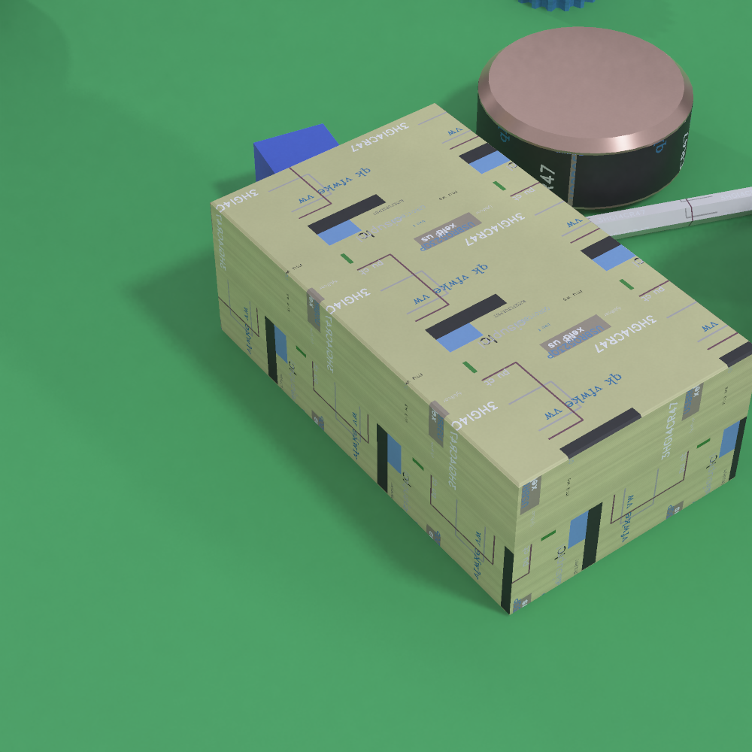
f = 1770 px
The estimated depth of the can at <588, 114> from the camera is 26.9 in.
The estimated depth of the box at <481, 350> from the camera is 21.7 in.
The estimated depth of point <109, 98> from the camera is 29.7 in.
